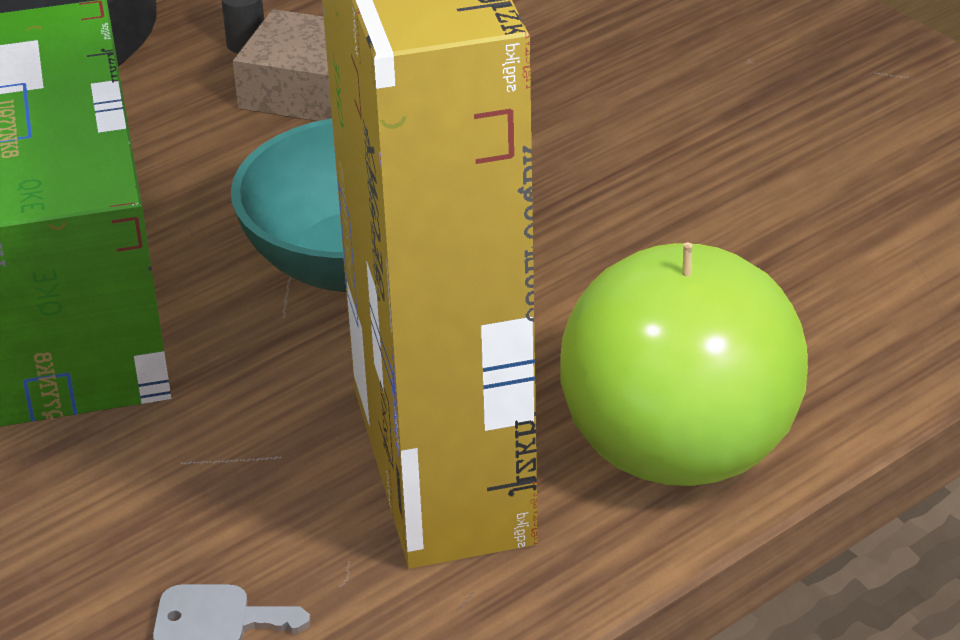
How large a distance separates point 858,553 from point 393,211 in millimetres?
1131

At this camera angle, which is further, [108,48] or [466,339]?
[108,48]

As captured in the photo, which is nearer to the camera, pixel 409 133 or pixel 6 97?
pixel 409 133

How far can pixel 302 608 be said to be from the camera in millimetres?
612

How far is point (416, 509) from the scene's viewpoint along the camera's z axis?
61.3 centimetres

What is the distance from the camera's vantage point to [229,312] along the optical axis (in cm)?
72.3

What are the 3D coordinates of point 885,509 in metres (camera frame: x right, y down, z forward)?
(0.124, 0.058, 0.671)

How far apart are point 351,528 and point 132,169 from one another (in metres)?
0.126

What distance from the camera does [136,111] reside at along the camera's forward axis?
32.30 inches

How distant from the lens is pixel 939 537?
163.1cm

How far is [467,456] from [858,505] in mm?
130

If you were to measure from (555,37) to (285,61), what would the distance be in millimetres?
114

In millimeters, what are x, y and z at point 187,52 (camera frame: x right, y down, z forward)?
(-114, -104, 852)

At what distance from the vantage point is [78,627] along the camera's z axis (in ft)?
2.011

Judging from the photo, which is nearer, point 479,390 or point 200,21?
point 479,390

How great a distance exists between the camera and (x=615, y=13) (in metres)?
0.867

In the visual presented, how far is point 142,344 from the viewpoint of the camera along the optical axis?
67.3 centimetres
